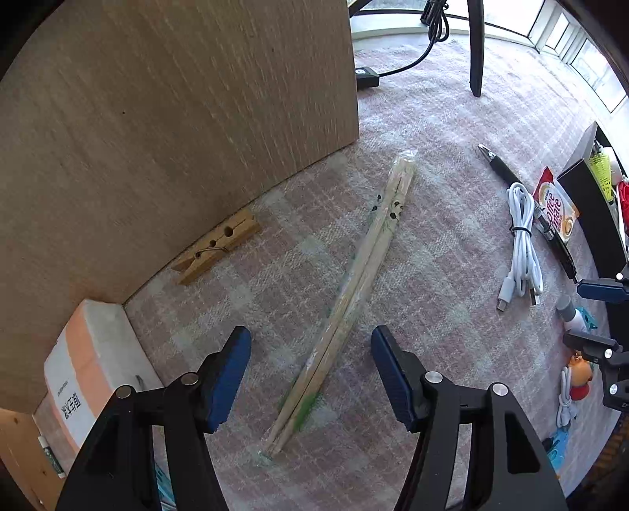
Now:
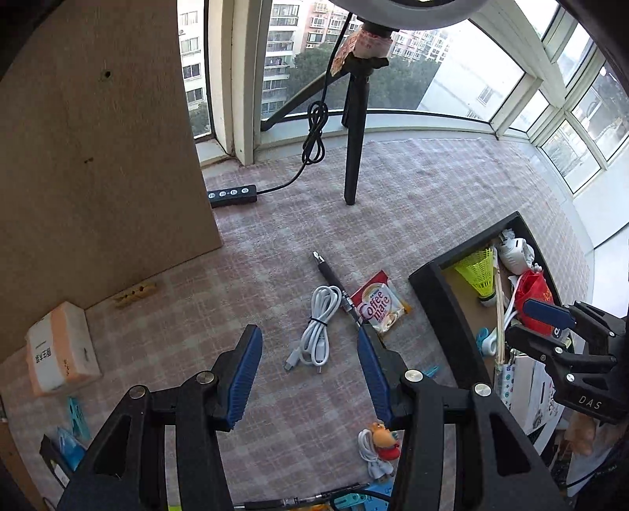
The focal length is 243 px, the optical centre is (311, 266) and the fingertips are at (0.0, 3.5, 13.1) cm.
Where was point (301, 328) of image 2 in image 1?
[503, 246]
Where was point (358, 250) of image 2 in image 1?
[512, 146]
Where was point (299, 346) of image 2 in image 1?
[511, 271]
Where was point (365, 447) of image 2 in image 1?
[563, 391]
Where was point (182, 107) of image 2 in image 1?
out of view
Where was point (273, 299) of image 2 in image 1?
[461, 208]
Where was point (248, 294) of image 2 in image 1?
[426, 204]
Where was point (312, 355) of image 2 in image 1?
[531, 281]
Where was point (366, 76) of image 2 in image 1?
out of view
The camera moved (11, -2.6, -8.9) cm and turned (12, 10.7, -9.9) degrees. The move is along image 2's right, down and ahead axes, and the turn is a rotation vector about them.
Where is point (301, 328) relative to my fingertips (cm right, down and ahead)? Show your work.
Match in image 1: (503, 246)
Lens distortion: too large to triangulate
Depth by eye ≈ 23.4 cm
Right of the camera ≈ -1.0 cm
Down from the camera ≈ 6.2 cm
From the fingertips = (right, down, depth) − fingertips = (-1.0, 6.2, 23.4) − (0.0, 3.5, 13.1) = (-1.0, 2.7, 10.3) cm
Between the fingers? no
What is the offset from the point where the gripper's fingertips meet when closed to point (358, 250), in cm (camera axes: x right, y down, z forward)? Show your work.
Match in image 1: (512, 146)
Lens distortion: too large to triangulate
Depth by eye ≈ 28.4 cm
Right of the camera = (x − centre x) × depth ÷ focal length = (358 − 311) × 28.4 ÷ 243 = 5.5 cm
Down from the camera = (y − centre y) × depth ÷ focal length = (250 − 266) × 28.4 ÷ 243 = -1.9 cm
From the fingertips = (right, down, depth) − fingertips = (5.5, -1.9, 28.4) − (0.0, 3.5, 13.1) = (5.5, -5.4, 15.3) cm
Between the fingers? no
